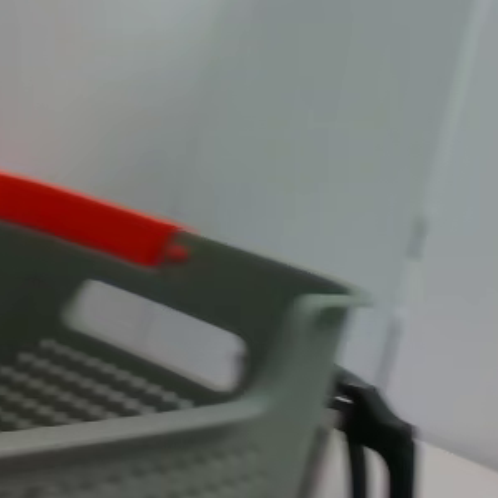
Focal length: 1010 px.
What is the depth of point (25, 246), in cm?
52.2
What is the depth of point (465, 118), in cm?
97.5
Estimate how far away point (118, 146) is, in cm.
63.1
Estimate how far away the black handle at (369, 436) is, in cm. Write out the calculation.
True size: about 3.8 cm
Edges: (347, 441), (412, 428)
Size in pixels = sqrt((412 - 347)^2 + (441 - 428)^2) = 66 px
Distance = focal length * true size / size in pixels = 1010 * 3.8 / 66 = 58.2 cm
